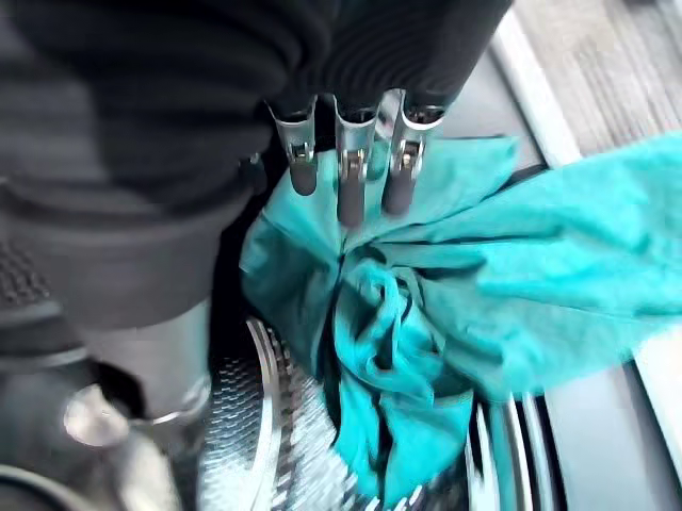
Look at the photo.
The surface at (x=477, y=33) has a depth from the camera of 6.9 cm.
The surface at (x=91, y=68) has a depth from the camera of 3.9 cm.
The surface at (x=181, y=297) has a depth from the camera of 7.6 cm.
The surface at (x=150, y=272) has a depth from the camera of 6.5 cm.
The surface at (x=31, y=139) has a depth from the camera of 4.3 cm.
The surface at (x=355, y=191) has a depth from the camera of 13.3 cm.
